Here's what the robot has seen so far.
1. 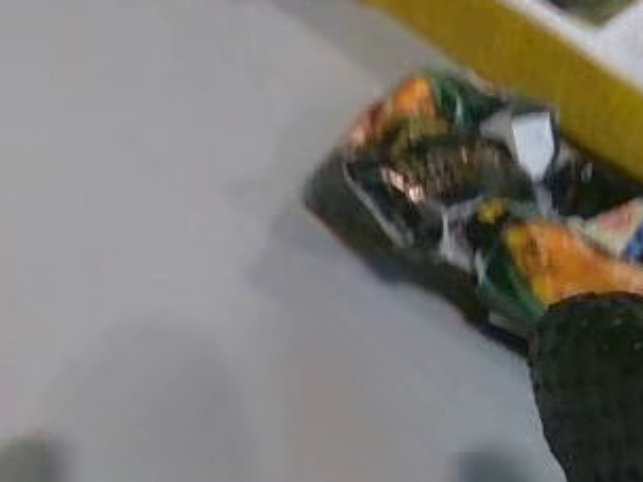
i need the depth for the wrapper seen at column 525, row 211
Close to 6.8 in.
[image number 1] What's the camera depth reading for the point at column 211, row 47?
That's 9.8 in.
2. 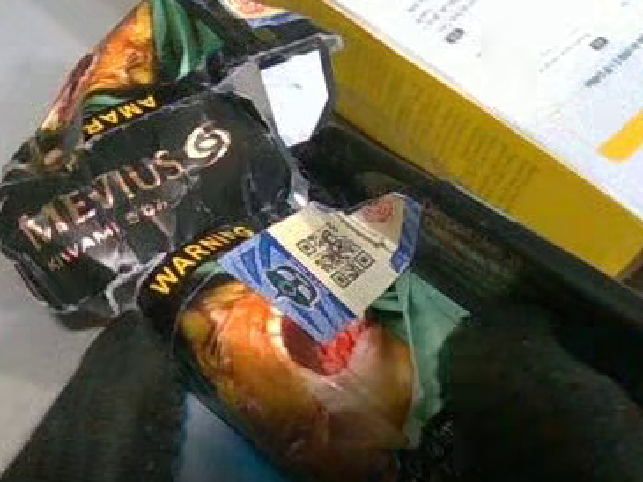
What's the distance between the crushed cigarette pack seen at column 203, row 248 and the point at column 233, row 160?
Approximately 0.7 in.
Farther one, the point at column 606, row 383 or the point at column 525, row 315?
The point at column 525, row 315.
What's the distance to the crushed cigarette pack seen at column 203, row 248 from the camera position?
Around 4.1 in.
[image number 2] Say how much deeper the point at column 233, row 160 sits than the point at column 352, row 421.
Looks like 0.9 in.
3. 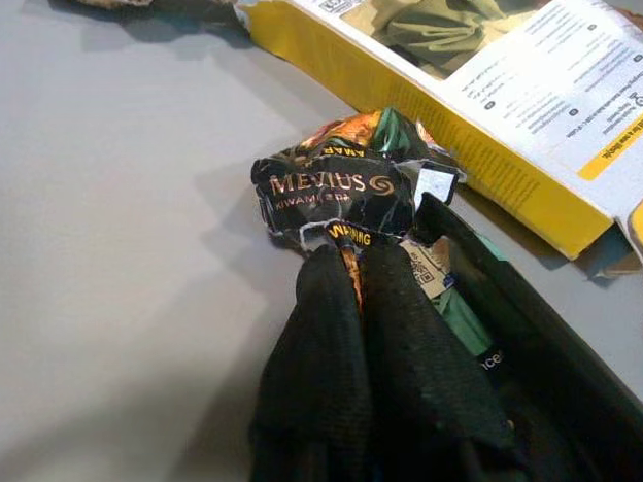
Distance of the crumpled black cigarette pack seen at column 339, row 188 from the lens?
It's roughly 4.3 in from the lens.
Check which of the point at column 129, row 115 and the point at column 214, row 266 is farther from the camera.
The point at column 129, row 115 is further.
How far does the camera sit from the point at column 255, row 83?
It's roughly 6.9 in from the lens.
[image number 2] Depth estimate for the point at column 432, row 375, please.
About 4.0 in.
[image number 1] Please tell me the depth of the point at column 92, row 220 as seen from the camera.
That's 7.0 in.
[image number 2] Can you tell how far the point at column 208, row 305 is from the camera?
Close to 3.9 in.
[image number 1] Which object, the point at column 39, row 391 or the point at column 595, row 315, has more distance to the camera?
Looks like the point at column 39, row 391.
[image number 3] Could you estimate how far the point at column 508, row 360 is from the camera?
Its depth is about 3.9 in.
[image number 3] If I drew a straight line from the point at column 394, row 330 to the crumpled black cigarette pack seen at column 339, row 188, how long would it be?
About 2.0 in, straight-line.
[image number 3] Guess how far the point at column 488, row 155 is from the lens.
Maybe 5.0 in.
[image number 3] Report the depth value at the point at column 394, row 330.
2.6 in or so.
